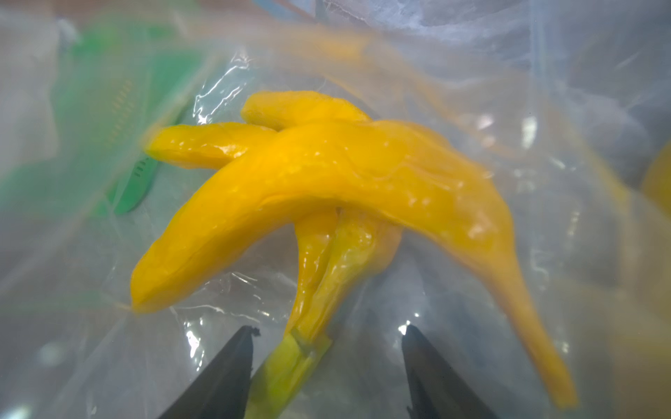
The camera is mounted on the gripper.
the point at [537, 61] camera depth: 130 mm
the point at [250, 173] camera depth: 92 mm
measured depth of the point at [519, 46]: 139 mm
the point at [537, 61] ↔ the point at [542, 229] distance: 92 mm
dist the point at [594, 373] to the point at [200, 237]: 149 mm
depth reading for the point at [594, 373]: 80 mm
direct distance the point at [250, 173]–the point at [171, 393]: 161 mm
